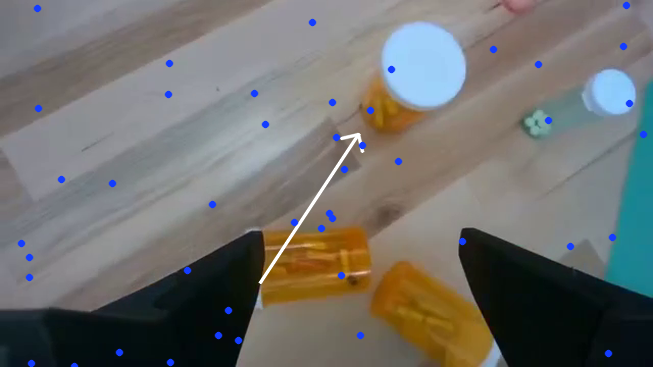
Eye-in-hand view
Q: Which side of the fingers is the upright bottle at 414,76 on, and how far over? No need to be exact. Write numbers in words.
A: Thirty-two millimetres right
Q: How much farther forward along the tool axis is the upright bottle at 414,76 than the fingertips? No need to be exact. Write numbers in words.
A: Seventy-eight millimetres
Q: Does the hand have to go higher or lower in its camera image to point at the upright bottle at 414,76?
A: Up
